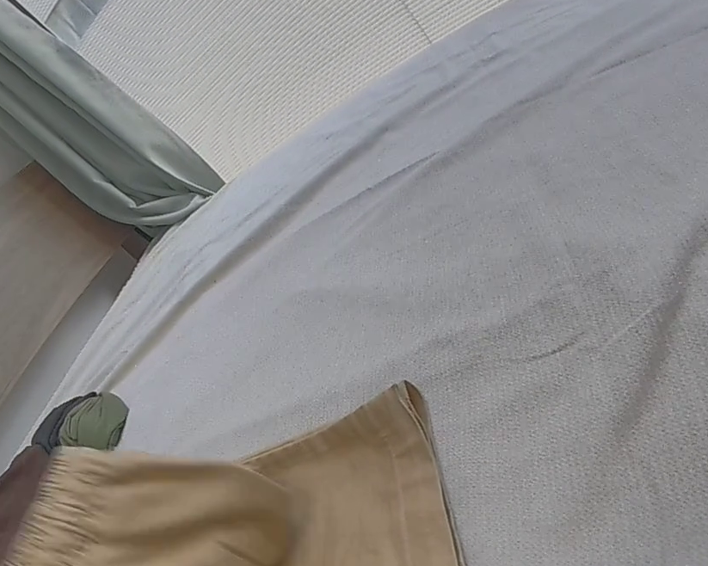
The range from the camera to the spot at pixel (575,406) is 0.18m.
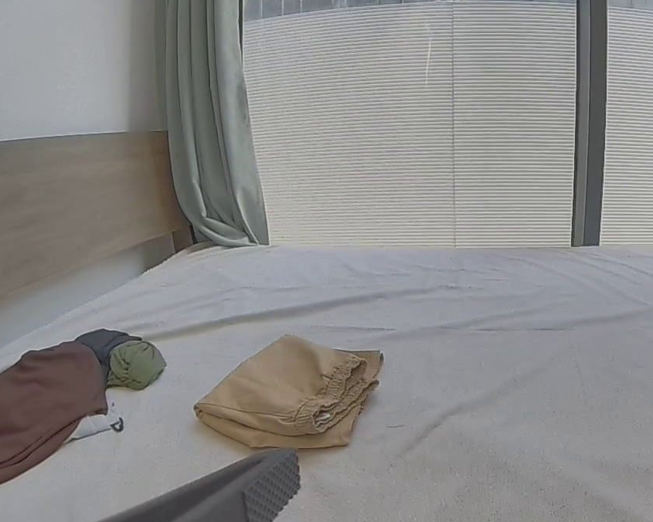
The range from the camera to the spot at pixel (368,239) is 1.67m.
